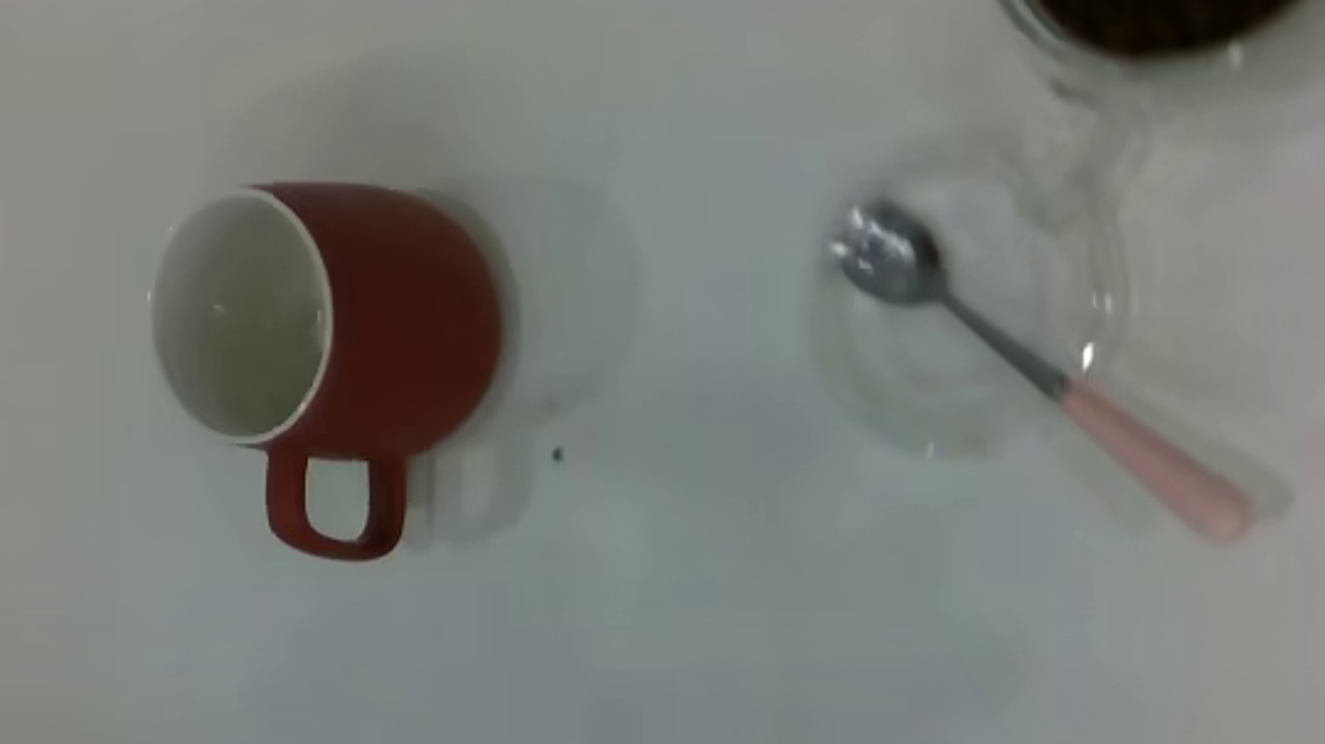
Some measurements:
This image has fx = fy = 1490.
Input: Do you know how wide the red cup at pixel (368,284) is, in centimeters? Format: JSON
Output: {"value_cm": 10.7}
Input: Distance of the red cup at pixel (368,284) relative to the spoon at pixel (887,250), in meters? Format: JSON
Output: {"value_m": 0.153}
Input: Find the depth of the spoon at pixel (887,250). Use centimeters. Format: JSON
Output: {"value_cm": 43.6}
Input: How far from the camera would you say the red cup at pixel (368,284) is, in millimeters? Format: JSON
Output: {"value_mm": 448}
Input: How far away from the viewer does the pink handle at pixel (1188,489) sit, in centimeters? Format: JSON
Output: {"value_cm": 40.0}
